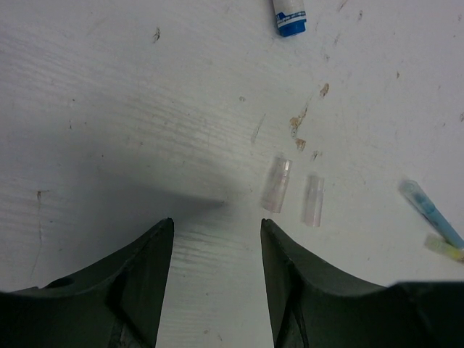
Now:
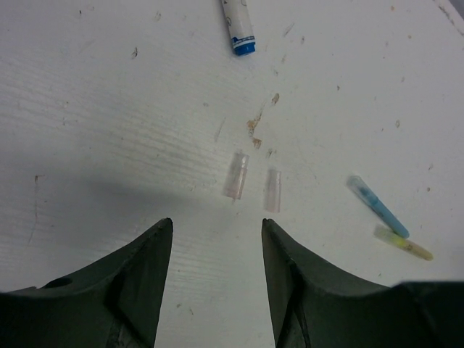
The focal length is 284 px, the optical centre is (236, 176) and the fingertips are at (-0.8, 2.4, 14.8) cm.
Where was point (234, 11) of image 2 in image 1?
out of view
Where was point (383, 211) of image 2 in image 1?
[438, 220]
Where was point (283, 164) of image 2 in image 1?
[330, 169]
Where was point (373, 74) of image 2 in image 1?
[440, 57]
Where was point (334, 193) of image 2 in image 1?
[385, 201]
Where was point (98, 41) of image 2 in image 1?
[111, 20]
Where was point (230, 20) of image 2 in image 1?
out of view
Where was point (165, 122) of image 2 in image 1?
[193, 121]
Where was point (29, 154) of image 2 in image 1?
[29, 165]
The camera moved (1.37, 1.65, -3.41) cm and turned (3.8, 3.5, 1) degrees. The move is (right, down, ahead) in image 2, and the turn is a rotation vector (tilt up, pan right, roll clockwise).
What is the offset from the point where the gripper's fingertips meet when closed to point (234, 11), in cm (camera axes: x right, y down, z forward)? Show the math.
Same point in image 1: out of view, so can't triangulate
Depth ≈ 18.3 cm
Right of the camera = (x − centre x) × depth ÷ focal length = (234 − 236) × 18.3 ÷ 284 = -0.1 cm
Down from the camera = (y − centre y) × depth ÷ focal length = (11 − 176) × 18.3 ÷ 284 = -10.6 cm
Offset = (right, down, depth) − fingertips = (-0.1, -10.6, 18.3) − (-0.8, 2.4, 14.8) = (0.7, -13.0, 3.5) cm
Is that point where the fingertips would close? no
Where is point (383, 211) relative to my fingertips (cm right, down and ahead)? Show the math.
Same point in image 1: (438, 220)
Lens distortion: small
With the camera's turn undone = (438, 220) rotated by (-3.8, -3.5, -1) degrees = (416, 234)
Parallax in x = 416 − 383 = 33 px
Pixels from centre = 416 − 236 = 180 px
Depth = (focal length × move right − pixels from centre × move ahead) ÷ parallax = (284 × 1.37 − 180 × (-3.41)) ÷ 33 = (389.08 − (-613.8)) ÷ 33 = 1002.88 ÷ 33 = 30.4 cm
Right of the camera = (x − centre x) × depth ÷ focal length = (383 − 236) × 30.4 ÷ 284 = 15.7 cm
Down from the camera = (y − centre y) × depth ÷ focal length = (211 − 176) × 30.4 ÷ 284 = 3.7 cm
Offset = (right, down, depth) − fingertips = (15.7, 3.7, 30.4) − (-0.8, 2.4, 14.8) = (16.5, 1.3, 15.6) cm
Is that point where the fingertips would close? no
